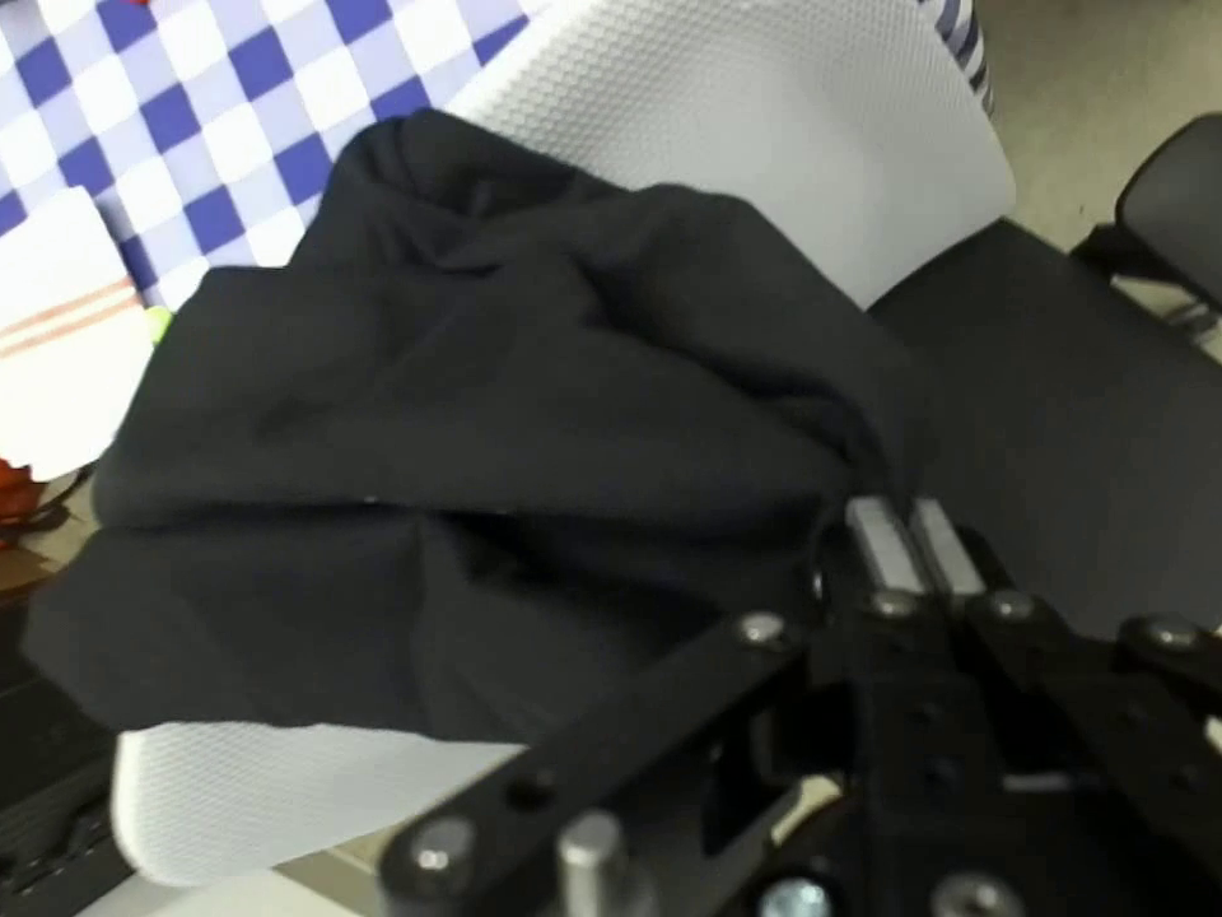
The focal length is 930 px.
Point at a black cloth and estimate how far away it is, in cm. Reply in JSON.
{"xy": [508, 431], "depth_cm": 19.5}
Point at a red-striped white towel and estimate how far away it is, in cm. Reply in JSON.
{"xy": [55, 329], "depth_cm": 69.0}
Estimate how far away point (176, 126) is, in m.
0.690
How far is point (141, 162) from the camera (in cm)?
69.9
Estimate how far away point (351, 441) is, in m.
0.202
